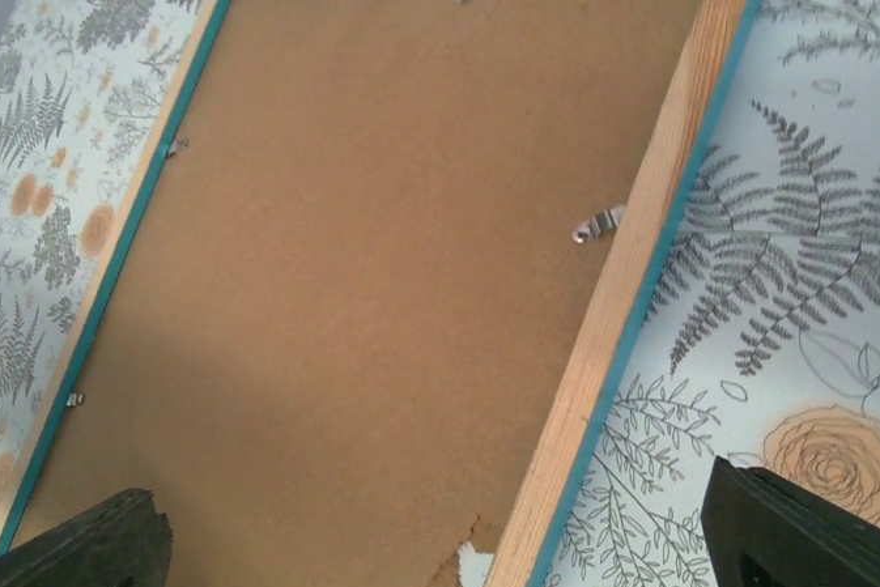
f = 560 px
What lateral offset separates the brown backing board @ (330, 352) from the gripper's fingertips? Around 5.1 centimeters left.
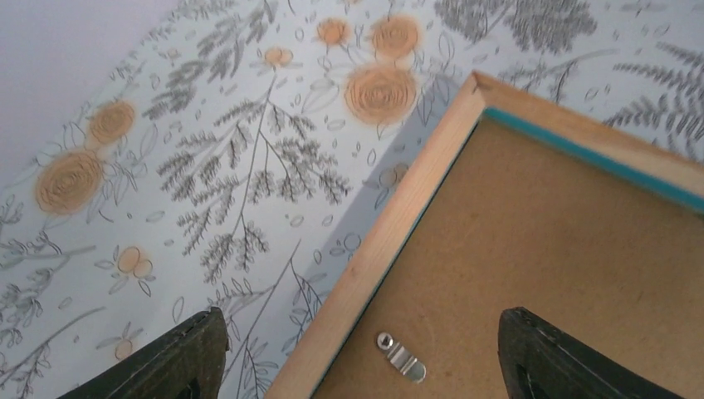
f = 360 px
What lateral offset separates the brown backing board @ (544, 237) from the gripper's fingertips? Around 7.9 centimeters right.
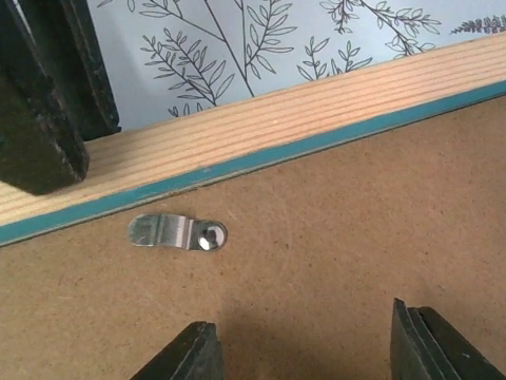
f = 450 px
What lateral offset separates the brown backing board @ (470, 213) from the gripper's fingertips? Around 4.2 centimeters right.
